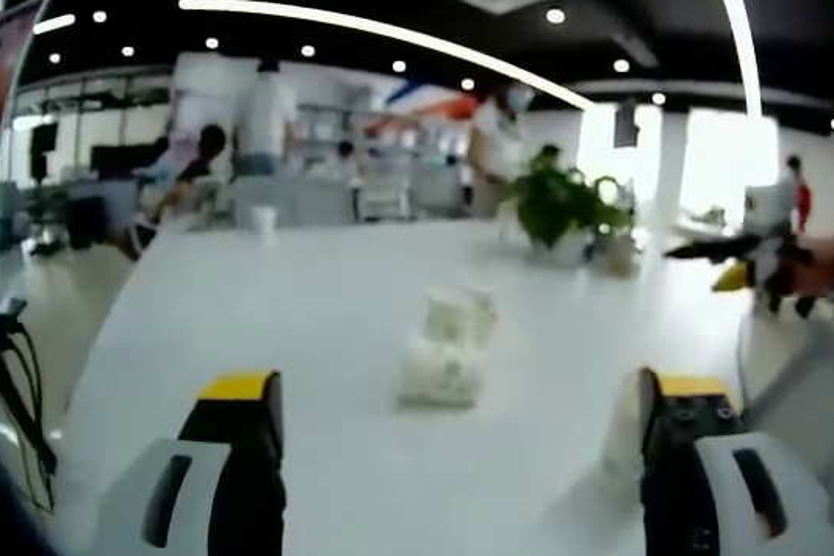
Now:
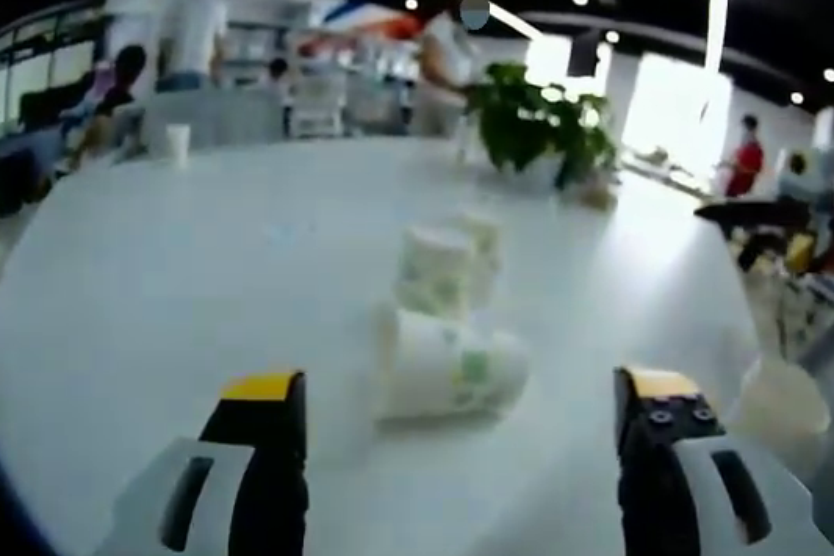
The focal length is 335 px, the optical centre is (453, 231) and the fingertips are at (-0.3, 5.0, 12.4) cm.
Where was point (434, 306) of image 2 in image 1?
[444, 350]
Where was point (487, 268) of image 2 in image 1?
[488, 321]
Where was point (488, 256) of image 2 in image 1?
[488, 311]
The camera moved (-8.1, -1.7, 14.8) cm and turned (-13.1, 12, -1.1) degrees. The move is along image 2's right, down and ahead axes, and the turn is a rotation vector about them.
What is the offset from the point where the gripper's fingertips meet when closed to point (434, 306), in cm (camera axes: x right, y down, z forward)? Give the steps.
In image 1: (444, 350)
Lens distortion: small
Without the rotation = (444, 350) rotated by (13.1, -12, 1.1) degrees = (373, 270)
Disparity in x = 373 - 434 = -61 px
Pixels from centre = 373 - 453 = -80 px
Depth = (focal length * move right - pixels from centre * move ahead) / disparity = (335 * (-8.1) - (-80) * 14.8) / (-61) = (-2713.5 - (-1184)) / (-61) = -1529.5 / (-61) = 25.1 cm
Right of the camera = (x - centre x) * depth / focal length = (434 - 453) * 25.1 / 335 = -1.4 cm
Down from the camera = (y - centre y) * depth / focal length = (306 - 231) * 25.1 / 335 = 5.6 cm
Offset = (right, down, depth) - fingertips = (-1.4, 5.6, 25.1) - (-0.3, 5.0, 12.4) = (-1.1, 0.6, 12.7) cm
Between the fingers? no
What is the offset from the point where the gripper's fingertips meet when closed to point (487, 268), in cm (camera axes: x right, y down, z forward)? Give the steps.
In image 1: (488, 321)
Lens distortion: small
Without the rotation = (488, 321) rotated by (13.1, -12, 1.1) degrees = (416, 242)
Disparity in x = 416 - 487 = -71 px
Pixels from centre = 416 - 453 = -37 px
Depth = (focal length * move right - pixels from centre * move ahead) / disparity = (335 * (-8.1) - (-37) * 14.8) / (-71) = (-2713.5 - (-547.6)) / (-71) = -2165.9 / (-71) = 30.5 cm
Right of the camera = (x - centre x) * depth / focal length = (487 - 453) * 30.5 / 335 = 3.1 cm
Down from the camera = (y - centre y) * depth / focal length = (268 - 231) * 30.5 / 335 = 3.4 cm
Offset = (right, down, depth) - fingertips = (3.1, 3.4, 30.5) - (-0.3, 5.0, 12.4) = (3.4, -1.6, 18.1) cm
Between the fingers? no
